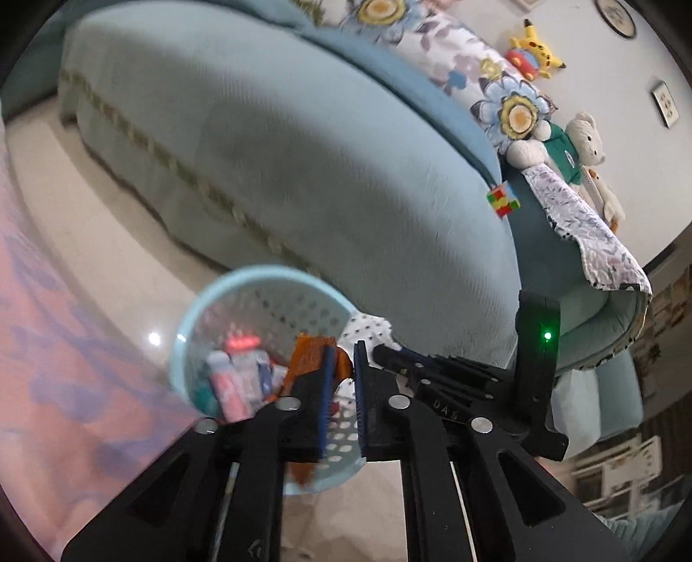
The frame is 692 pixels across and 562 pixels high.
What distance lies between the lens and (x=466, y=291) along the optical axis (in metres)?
0.37

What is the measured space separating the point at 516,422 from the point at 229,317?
34.9 centimetres

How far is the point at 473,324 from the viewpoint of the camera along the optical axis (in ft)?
1.32

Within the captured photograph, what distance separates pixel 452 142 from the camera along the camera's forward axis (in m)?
0.54

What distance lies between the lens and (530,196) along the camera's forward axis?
0.57 metres

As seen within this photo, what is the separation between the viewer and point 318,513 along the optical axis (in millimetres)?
407

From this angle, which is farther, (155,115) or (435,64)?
(435,64)

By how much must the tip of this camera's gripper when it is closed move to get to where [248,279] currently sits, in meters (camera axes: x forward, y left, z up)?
(0.169, 0.115, 0.042)

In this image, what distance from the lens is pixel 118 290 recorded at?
15.27 inches

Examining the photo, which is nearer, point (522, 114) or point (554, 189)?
point (554, 189)

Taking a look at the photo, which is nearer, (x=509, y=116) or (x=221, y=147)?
(x=221, y=147)

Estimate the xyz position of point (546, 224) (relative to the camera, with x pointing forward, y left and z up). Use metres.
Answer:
(0.475, -0.464, 0.140)

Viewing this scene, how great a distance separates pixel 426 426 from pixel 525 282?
537 millimetres

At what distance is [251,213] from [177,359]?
27.0cm

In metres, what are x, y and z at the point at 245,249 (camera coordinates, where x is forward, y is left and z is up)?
(0.453, 0.181, 0.065)

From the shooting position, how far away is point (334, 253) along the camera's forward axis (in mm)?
403

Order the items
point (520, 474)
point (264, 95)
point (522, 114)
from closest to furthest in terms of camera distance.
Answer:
1. point (520, 474)
2. point (264, 95)
3. point (522, 114)

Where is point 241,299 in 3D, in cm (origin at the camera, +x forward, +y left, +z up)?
(32.5, 13.5, -1.8)

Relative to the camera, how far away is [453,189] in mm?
381

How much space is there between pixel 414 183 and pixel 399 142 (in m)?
0.09

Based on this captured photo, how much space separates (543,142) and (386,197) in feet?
2.89

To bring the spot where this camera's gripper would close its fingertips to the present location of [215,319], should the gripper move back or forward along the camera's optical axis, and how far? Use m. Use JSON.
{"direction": "forward", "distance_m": 0.173}

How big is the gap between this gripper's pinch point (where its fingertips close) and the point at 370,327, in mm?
101

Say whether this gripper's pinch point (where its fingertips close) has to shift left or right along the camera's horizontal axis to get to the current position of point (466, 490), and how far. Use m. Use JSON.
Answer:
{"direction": "right", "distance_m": 0.034}

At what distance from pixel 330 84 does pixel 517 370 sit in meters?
0.44

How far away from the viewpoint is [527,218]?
1.791 ft

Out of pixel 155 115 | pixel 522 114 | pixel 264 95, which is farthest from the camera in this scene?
pixel 522 114
